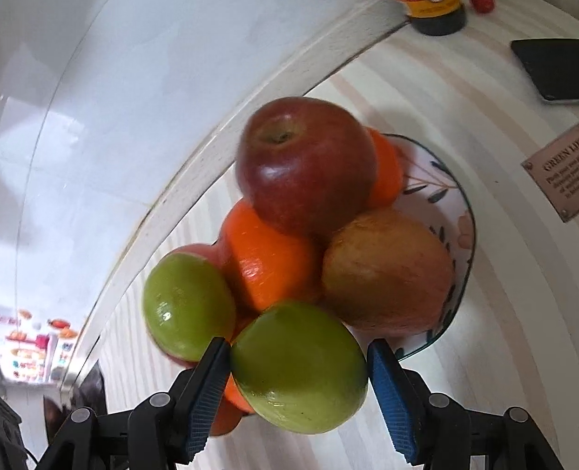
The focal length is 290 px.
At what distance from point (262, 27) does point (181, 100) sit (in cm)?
10.6

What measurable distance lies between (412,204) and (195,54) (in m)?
0.229

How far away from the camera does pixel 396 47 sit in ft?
0.664

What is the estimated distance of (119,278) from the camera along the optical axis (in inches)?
16.30

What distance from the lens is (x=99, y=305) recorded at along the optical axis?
45.0 cm

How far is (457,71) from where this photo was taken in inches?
6.26

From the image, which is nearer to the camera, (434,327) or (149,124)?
(434,327)

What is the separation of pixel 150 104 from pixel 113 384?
437 mm

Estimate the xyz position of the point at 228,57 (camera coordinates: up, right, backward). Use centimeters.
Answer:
(17.1, -5.8, -23.5)

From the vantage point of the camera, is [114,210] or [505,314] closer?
[505,314]

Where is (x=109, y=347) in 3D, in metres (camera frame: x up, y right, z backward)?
(-0.194, -0.333, -0.424)

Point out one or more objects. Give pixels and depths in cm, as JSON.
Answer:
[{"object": "plate", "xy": [459, 214], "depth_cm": 13.1}, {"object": "green apple", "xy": [300, 367], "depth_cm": 9.3}]

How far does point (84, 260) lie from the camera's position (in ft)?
1.225

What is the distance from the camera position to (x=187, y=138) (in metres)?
0.292

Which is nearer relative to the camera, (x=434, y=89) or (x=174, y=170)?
(x=434, y=89)

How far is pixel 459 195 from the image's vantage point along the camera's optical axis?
134mm

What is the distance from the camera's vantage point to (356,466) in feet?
0.400

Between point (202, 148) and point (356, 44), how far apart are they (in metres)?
0.194
